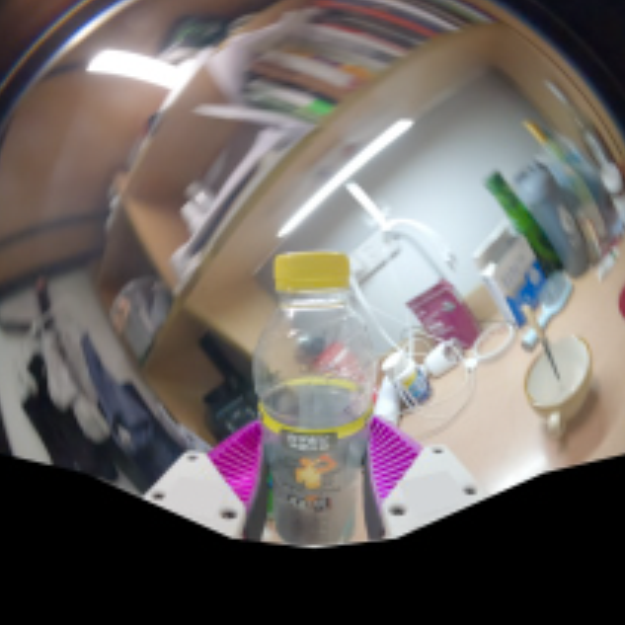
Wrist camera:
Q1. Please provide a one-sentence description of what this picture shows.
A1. A wide-angle view shows a gripper holding a clear plastic container at a cluttered desk with shelves, cables and assorted personal items.

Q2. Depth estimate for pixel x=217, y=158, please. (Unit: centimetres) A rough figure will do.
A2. roughly 65 centimetres

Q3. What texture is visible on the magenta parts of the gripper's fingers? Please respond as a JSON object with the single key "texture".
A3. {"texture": "ribbed"}

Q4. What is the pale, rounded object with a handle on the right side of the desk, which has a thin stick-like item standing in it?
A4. A cup

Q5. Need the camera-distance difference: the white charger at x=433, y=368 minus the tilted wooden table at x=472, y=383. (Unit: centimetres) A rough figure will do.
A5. roughly 11 centimetres

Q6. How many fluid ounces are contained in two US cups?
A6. 16 fluid ounces

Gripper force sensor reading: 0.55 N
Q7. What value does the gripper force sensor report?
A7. The gripper force sensor reports 0.55 N.

